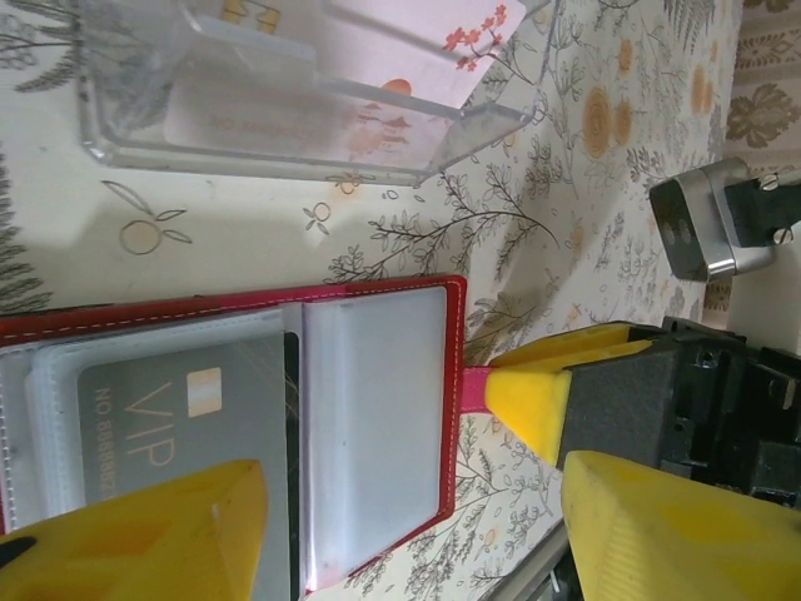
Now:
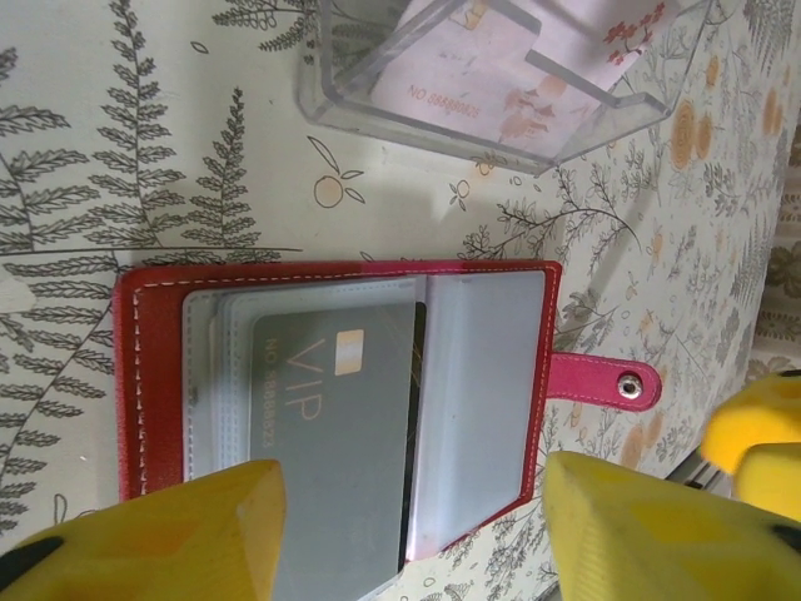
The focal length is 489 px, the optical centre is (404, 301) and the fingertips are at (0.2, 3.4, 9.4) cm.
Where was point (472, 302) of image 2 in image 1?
[353, 327]
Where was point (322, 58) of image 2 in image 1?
[95, 95]
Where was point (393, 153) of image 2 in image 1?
[223, 185]
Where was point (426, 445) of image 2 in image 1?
[317, 474]
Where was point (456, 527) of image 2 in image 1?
[362, 552]
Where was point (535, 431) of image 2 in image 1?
[451, 446]
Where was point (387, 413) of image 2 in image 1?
[260, 449]
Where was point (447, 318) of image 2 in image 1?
[326, 346]
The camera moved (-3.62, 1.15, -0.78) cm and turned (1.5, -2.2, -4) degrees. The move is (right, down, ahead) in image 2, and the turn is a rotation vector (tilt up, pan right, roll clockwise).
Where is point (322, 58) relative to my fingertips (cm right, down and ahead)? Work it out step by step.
Match in image 1: (95, 95)
Lens distortion: small
With the camera's turn undone = (95, 95) rotated by (-1.5, 2.2, 4) degrees = (138, 95)
Parallax in x = 138 − 322 = -184 px
Pixels from centre = 138 − 404 = -266 px
Depth = (focal length × move right − pixels from centre × move ahead) / parallax = (489 × (-3.62) − (-266) × (-0.78)) / (-184) = (-1770.18 − 207.48) / (-184) = -1977.66 / (-184) = 10.7 cm
Right of the camera = (x − centre x) × depth / focal length = (322 − 404) × 10.7 / 489 = -1.8 cm
Down from the camera = (y − centre y) × depth / focal length = (58 − 301) × 10.7 / 489 = -5.3 cm
From the fingertips = (right, down, depth) − fingertips = (-1.8, -5.3, 10.7) − (0.2, 3.4, 9.4) = (-2.0, -8.7, 1.3) cm
Would closing now pinch that exact spot? no
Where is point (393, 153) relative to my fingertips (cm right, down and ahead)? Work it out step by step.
Match in image 1: (223, 185)
Lens distortion: small
With the camera's turn undone = (223, 185) rotated by (-1.5, 2.2, 4) degrees = (253, 188)
Parallax in x = 253 − 393 = -140 px
Pixels from centre = 253 − 404 = -151 px
Depth = (focal length × move right − pixels from centre × move ahead) / parallax = (489 × (-3.62) − (-151) × (-0.78)) / (-140) = (-1770.18 − 117.78) / (-140) = -1887.96 / (-140) = 13.5 cm
Right of the camera = (x − centre x) × depth / focal length = (393 − 404) × 13.5 / 489 = -0.3 cm
Down from the camera = (y − centre y) × depth / focal length = (153 − 301) × 13.5 / 489 = -4.1 cm
From the fingertips = (right, down, depth) − fingertips = (-0.3, -4.1, 13.5) − (0.2, 3.4, 9.4) = (-0.5, -7.5, 4.1) cm
Would closing now pinch that exact spot? no
